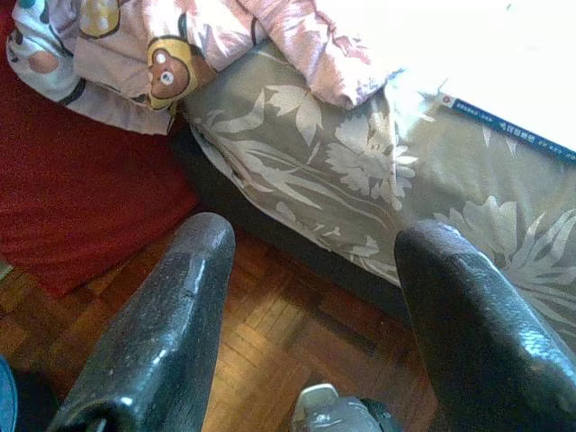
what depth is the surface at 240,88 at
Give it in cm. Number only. 41.9
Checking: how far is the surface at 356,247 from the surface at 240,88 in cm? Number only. 25.5
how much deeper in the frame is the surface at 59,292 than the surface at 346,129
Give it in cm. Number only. 40.3
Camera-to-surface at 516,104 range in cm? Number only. 33.3
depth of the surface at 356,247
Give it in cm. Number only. 50.5
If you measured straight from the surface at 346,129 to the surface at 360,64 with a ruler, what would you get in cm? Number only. 6.3
